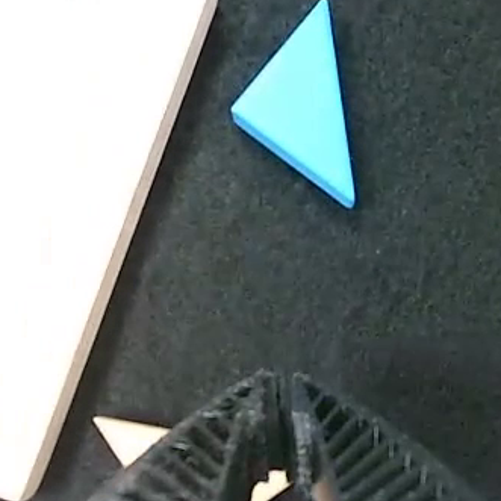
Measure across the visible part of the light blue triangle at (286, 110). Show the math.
Physical size: about 2.4 cm
Edges: (232, 118), (342, 102)
Size in pixels = sqrt((342 - 232)^2 + (118 - 102)^2) = 111 px
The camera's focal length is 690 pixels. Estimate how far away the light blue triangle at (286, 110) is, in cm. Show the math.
Depth = focal length * physical size / size in pixels = 690 * 2.4 / 111 = 14.9 cm
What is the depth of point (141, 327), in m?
0.153
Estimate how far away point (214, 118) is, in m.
0.159
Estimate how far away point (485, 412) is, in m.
0.155
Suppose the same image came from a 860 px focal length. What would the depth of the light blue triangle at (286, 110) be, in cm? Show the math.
Depth = focal length * physical size / size in pixels = 860 * 2.4 / 111 = 18.6 cm
